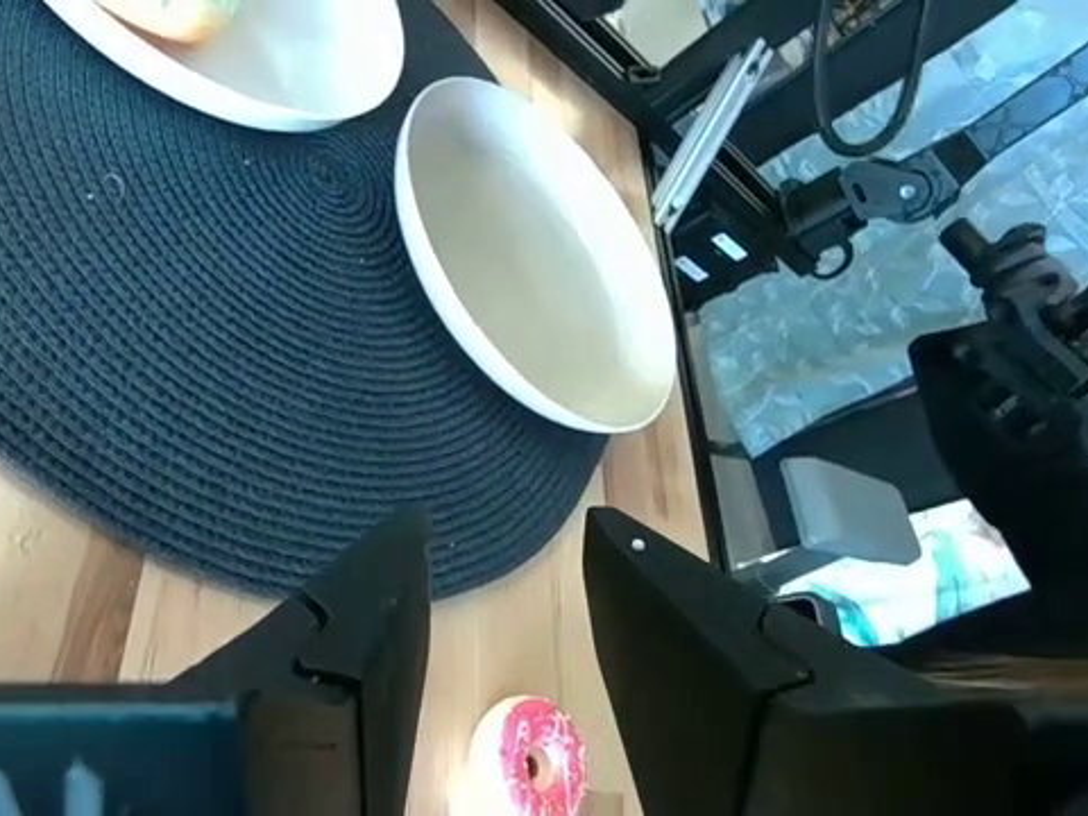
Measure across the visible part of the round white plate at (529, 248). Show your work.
True size ≈ 19.3 cm
Opposite edges: (421, 95), (641, 425)
Apparent size = √((641 - 421)² + (425 - 95)²) = 397 px
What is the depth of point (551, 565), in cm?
33.4
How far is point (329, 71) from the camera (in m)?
0.327
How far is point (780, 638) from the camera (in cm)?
6.8
